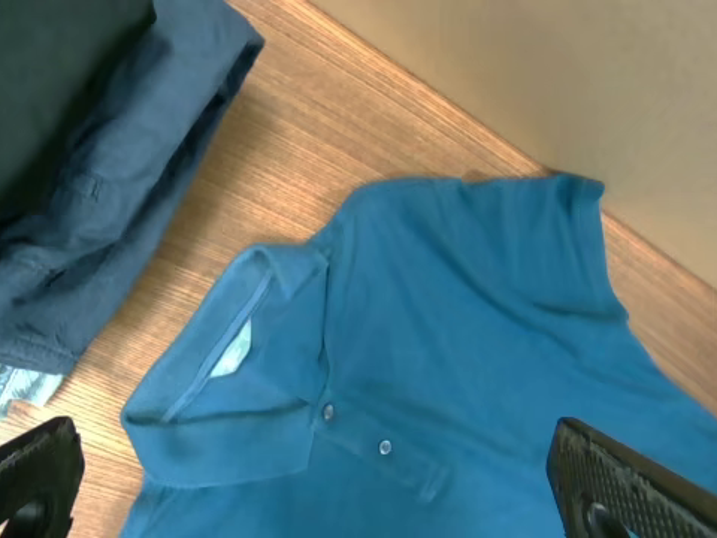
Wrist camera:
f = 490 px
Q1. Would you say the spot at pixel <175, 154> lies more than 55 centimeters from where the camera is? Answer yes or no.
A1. no

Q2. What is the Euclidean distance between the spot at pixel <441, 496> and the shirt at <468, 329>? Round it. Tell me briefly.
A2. About 15 centimeters.

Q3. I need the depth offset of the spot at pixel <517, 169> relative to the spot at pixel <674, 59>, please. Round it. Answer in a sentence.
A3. I'd say 16 centimeters.

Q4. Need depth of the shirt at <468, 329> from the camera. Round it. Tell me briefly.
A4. Somewhere near 44 centimeters.

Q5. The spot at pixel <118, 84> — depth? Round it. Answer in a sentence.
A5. It's 24 centimeters away.

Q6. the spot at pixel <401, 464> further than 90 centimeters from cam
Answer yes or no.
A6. no

